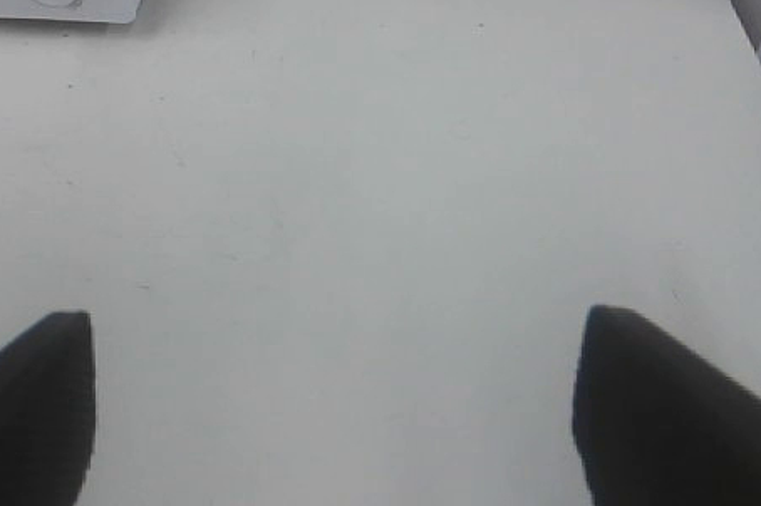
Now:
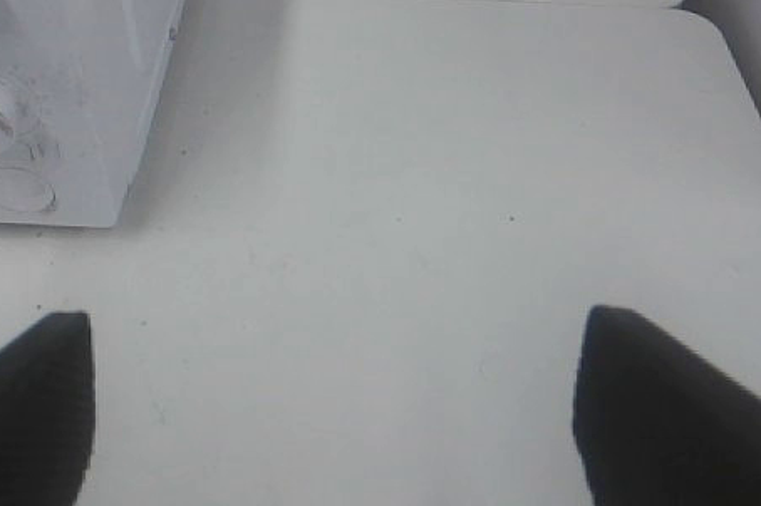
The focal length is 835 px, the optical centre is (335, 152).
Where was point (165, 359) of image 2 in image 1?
[181, 124]
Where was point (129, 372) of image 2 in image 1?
[151, 133]
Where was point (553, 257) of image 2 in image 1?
[517, 52]
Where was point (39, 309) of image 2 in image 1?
[70, 89]
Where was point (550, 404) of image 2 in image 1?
[511, 155]
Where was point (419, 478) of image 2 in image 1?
[399, 204]
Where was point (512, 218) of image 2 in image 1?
[481, 25]
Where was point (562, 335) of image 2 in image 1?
[522, 107]
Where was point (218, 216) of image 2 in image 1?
[223, 23]
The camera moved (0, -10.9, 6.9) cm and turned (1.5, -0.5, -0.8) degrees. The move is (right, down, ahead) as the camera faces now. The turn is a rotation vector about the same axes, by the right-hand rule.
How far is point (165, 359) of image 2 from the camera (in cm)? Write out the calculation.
Match in image 1: (181, 124)
Lens distortion: small
Corrected for the turn = (181, 124) rotated by (-1.5, 0.5, 0.8) degrees = (189, 144)
Shift in y = 144 - 359 = -215 px
Pixels from centre = 144 - 152 = -8 px
Depth = (focal length * move down - pixels from centre * move ahead) / shift = (835 * (-10.9) - (-8) * 6.9) / (-215) = (-9101.5 - (-55.2)) / (-215) = -9046.3 / (-215) = 42.1 cm
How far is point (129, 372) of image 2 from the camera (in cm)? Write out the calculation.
Match in image 1: (151, 133)
Lens distortion: small
Corrected for the turn = (151, 133) rotated by (-1.5, 0.5, 0.8) degrees = (159, 152)
Shift in y = 152 - 372 = -220 px
Pixels from centre = 152 - 152 = 0 px
Depth = (focal length * move down - pixels from centre * move ahead) / shift = (835 * (-10.9) - 0 * 6.9) / (-220) = (-9101.5 - 0) / (-220) = -9101.5 / (-220) = 41.4 cm
